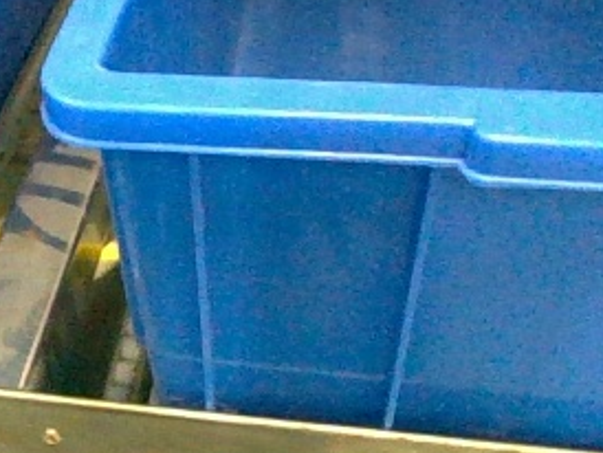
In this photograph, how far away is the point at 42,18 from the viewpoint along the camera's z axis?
562 mm

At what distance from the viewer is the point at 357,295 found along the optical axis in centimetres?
28.4

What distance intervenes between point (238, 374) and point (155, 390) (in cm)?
4.0

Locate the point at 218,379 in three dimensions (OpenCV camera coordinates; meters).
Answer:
(-0.032, 0.057, 0.333)

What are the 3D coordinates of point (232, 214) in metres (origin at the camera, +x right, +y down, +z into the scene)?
(-0.021, -0.004, 0.261)

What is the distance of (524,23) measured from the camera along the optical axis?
597 millimetres

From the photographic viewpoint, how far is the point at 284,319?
30.0 cm

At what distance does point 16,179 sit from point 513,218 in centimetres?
29.1

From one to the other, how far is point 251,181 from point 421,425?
0.456 feet

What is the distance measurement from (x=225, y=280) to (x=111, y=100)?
82mm

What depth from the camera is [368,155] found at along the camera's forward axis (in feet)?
0.74

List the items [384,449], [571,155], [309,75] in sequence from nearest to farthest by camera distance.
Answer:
[571,155]
[384,449]
[309,75]

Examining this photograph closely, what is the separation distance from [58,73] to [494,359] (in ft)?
0.55

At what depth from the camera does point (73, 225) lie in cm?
39.4

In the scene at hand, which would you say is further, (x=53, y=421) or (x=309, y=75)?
(x=309, y=75)

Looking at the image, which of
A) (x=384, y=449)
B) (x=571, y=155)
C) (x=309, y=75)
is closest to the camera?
(x=571, y=155)

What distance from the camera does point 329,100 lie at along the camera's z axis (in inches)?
8.84

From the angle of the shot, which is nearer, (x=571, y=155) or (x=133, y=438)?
(x=571, y=155)

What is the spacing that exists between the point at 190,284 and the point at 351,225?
0.06 m

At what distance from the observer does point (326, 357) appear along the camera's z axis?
31.3 centimetres

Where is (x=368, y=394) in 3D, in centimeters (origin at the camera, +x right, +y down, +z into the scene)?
(2.3, 6.1, 32.7)

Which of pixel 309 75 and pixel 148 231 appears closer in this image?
pixel 148 231

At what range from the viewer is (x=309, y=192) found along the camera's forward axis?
0.817 ft
